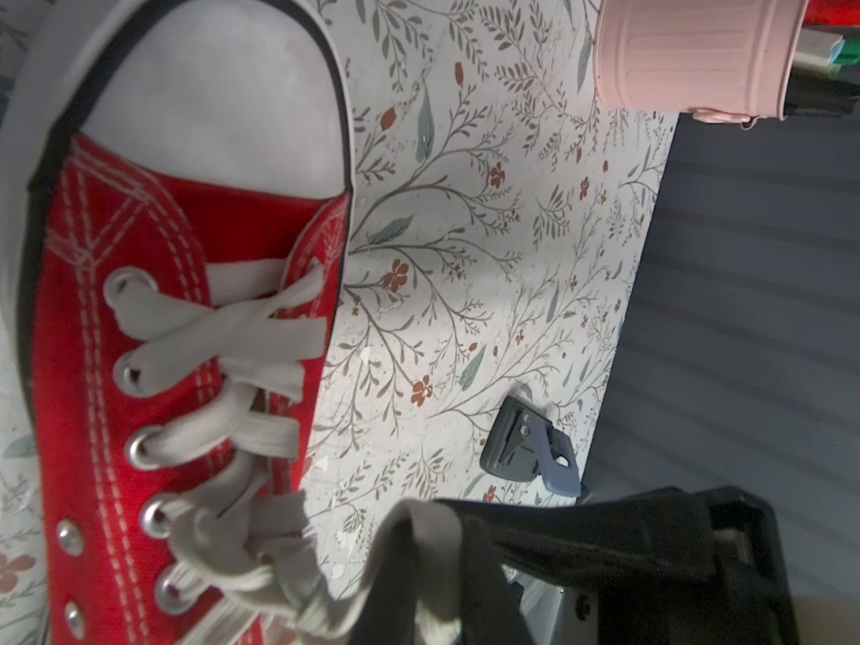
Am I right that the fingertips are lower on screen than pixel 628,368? Yes.
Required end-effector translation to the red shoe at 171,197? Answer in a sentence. The red shoe at 171,197 is 5.5 centimetres to the left, 6.1 centimetres up and 3.0 centimetres forward.
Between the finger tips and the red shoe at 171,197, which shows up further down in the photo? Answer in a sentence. The finger tips are further down in the photo.
